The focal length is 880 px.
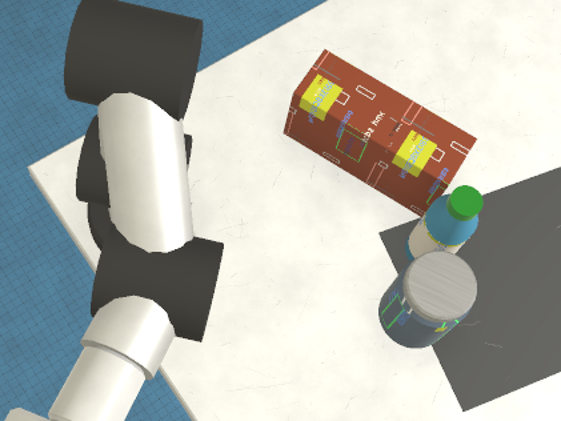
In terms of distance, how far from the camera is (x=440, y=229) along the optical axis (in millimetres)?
831

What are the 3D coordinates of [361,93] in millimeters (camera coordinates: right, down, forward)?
(80, -115, 885)

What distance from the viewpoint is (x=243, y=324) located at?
34.49 inches

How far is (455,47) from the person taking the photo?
1.027 m

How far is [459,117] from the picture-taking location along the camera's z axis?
99.3 centimetres

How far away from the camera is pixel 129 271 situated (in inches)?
25.13

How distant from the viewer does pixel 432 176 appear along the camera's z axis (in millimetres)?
861

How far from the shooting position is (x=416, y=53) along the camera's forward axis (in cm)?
101.8

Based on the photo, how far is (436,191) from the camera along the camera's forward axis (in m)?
0.879

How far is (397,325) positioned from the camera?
2.768ft
